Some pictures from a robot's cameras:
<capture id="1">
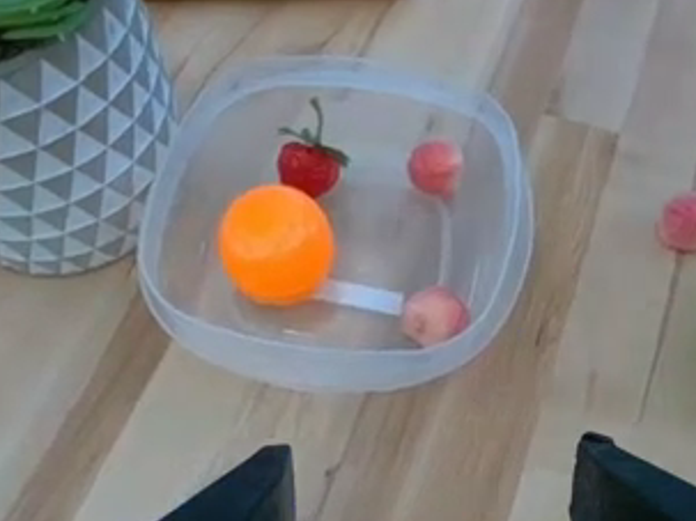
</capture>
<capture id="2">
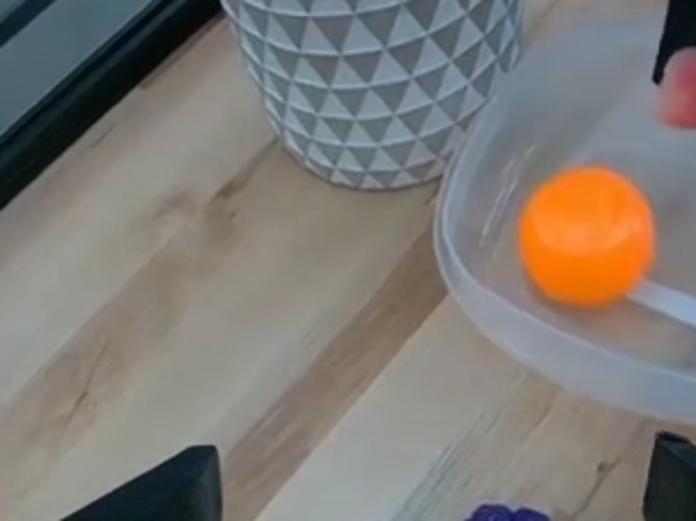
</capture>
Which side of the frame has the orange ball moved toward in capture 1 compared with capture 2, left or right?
left
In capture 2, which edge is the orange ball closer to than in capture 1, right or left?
right
